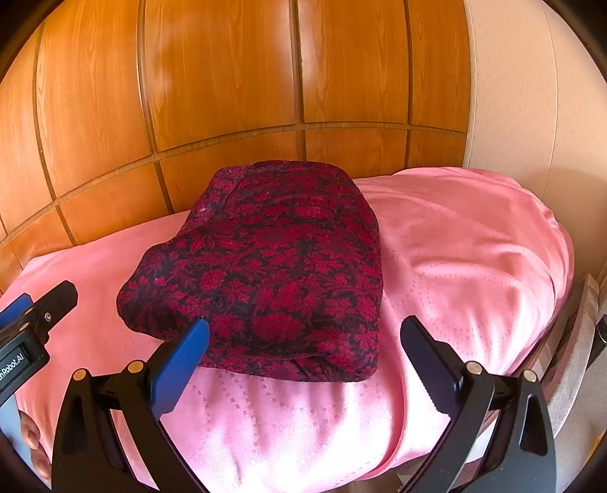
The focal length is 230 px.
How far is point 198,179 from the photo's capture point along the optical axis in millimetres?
623

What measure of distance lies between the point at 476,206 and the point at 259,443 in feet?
2.074

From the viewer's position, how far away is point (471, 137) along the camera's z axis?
2.413 ft

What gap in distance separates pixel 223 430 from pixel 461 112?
1200mm

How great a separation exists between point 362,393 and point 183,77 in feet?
2.394

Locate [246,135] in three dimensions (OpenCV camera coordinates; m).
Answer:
(-0.156, -0.339, 0.591)

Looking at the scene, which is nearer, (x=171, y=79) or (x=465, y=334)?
(x=465, y=334)

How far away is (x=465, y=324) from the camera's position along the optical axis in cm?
23.9

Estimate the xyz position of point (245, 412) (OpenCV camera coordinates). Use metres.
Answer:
(-0.054, 0.151, 0.184)

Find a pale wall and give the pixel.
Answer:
[512, 95]

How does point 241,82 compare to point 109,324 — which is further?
point 241,82

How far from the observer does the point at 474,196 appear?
50.0 cm

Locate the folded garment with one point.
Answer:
(266, 266)

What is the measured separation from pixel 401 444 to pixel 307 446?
8.5 cm

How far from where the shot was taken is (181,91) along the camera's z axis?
17.43 inches

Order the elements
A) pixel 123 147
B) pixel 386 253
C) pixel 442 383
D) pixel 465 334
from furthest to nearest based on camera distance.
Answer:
1. pixel 123 147
2. pixel 386 253
3. pixel 465 334
4. pixel 442 383

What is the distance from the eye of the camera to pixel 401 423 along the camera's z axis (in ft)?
0.531

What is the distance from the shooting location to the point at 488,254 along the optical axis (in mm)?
333

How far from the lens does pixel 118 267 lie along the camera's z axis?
0.382 metres
